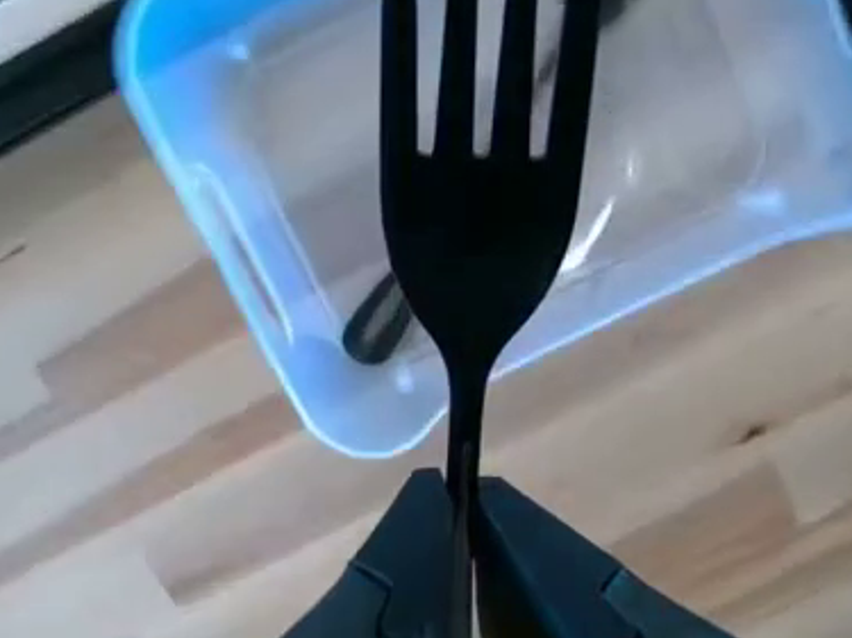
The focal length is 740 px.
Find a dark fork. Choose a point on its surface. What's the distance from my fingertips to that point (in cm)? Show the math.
Where the fingertips would meet: pixel (478, 503), depth ≈ 10.9 cm
Dark fork: pixel (475, 210), depth ≈ 10.3 cm
Ahead = object depth − fingertip depth = 10.3 − 10.9 = -0.6 cm
Right of the fingertips ≈ -0.1 cm
Down from the fingertips ≈ -4.2 cm
Straight-line distance = √(ahead² + right² + down²) = √((-0.6)² + (-0.1)² + (-4.2)²) = 4.2 cm
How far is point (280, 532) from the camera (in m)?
0.298
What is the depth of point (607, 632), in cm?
6.2
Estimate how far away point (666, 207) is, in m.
0.273
